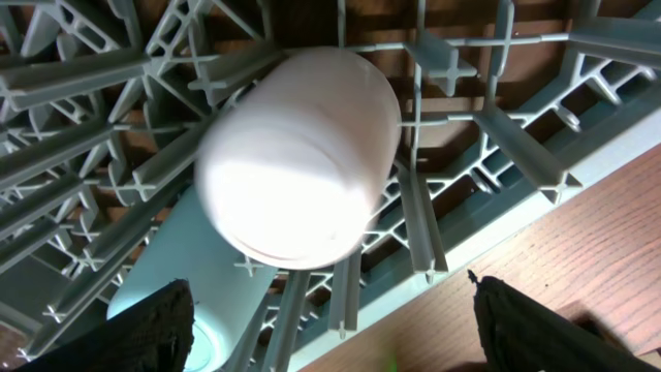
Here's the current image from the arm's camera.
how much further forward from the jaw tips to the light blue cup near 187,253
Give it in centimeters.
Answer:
5.9 cm.
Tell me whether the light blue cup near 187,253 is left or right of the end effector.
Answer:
Left.
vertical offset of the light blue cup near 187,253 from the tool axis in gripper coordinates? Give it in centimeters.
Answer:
2.5 cm down.
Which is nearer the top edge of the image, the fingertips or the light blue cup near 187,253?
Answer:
The light blue cup near 187,253.
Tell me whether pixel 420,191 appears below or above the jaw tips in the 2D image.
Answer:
Above.
